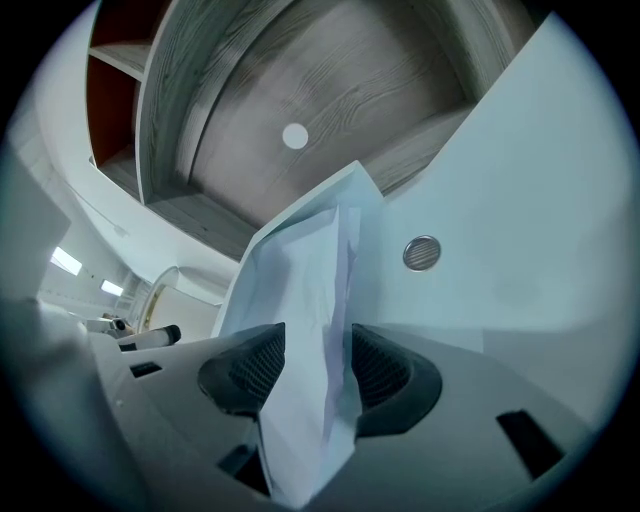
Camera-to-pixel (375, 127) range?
0.202m.
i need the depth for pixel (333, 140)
0.234m.
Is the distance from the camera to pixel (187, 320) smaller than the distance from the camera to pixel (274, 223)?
No.
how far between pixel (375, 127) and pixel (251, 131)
0.227m.
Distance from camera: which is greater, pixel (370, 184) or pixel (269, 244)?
Pixel (269, 244).
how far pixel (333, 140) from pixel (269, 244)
0.216m.
